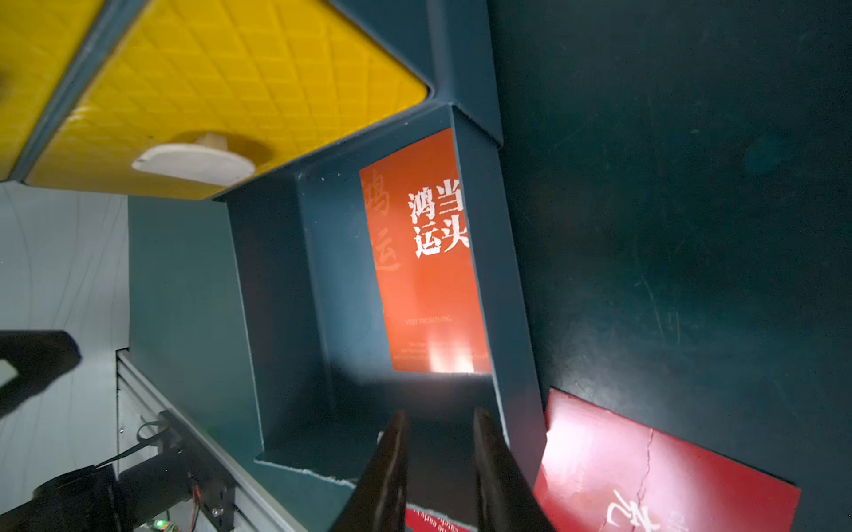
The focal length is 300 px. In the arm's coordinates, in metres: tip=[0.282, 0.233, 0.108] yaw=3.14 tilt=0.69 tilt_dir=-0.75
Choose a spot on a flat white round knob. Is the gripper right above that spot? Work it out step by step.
Flat white round knob: pixel (193, 163)
Going straight down, the gripper lands at: (516, 351)
Error right in the picture ≈ -0.093 m
Error up in the picture ≈ 0.086 m
Picture right, in the arm's axes = (cos(yaw), sin(yaw)) = (cos(3.14), sin(3.14)) = (-1.000, 0.002)
Picture up, in the arm's axes = (-sin(yaw), cos(yaw)) = (-0.002, -1.000)
Move = error right × picture right + error up × picture up = -0.093 × (-1.000, 0.002) + 0.086 × (-0.002, -1.000) = (0.093, -0.086) m
New position = tip + move = (0.282, 0.233) + (0.093, -0.086) = (0.375, 0.147) m
Distance to move = √(0.093² + (-0.086)²) = 0.127 m
Lined up (within 0.02 m)? 0.127 ≥ 0.02, so no
